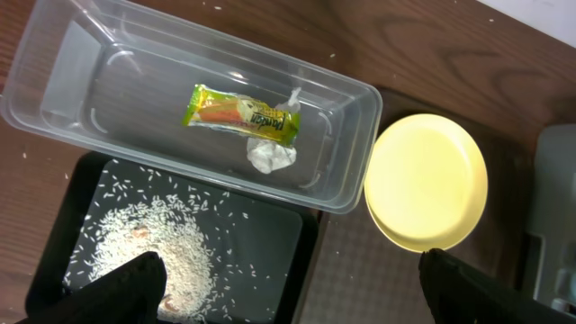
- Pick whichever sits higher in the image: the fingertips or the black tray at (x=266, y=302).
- In the image, the fingertips appear higher than the black tray at (x=266, y=302).
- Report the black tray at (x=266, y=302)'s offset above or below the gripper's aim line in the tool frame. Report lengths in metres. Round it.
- The up/down offset of the black tray at (x=266, y=302) from the tool axis, in the tool frame, is 0.25 m down.
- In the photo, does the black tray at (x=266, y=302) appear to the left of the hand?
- Yes.
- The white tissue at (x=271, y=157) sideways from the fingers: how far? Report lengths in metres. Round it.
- Compared with the fingertips, the white tissue at (x=271, y=157) sits off to the side by 0.02 m left.
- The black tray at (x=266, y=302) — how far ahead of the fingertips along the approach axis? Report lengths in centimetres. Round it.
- The remaining forward travel before the fingers are even with the black tray at (x=266, y=302) is 18 cm.
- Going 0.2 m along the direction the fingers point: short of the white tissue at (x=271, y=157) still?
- Yes.
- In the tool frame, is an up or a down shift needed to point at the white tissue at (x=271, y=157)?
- To aim directly at the white tissue at (x=271, y=157), the end effector must shift, in its own frame, down.
